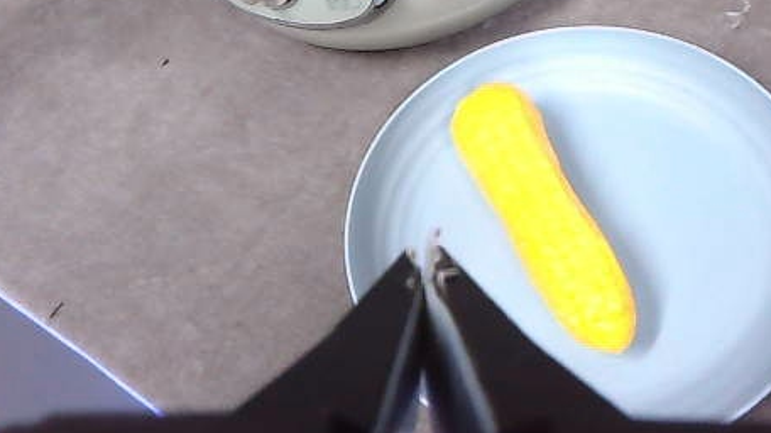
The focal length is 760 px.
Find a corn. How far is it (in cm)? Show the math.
Pixel: (543, 212)
Endpoints: (477, 90), (615, 353)
Size in pixels = √((615 − 477)² + (353 − 90)²) = 297 px
True size ≈ 12.9 cm
Depth = focal length × true size / size in pixels = 760 × 12.9 / 297 = 33.0 cm
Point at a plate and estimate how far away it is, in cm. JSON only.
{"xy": [716, 208], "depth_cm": 33.1}
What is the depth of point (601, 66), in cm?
37.7
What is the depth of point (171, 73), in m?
0.46
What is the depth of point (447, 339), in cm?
9.9
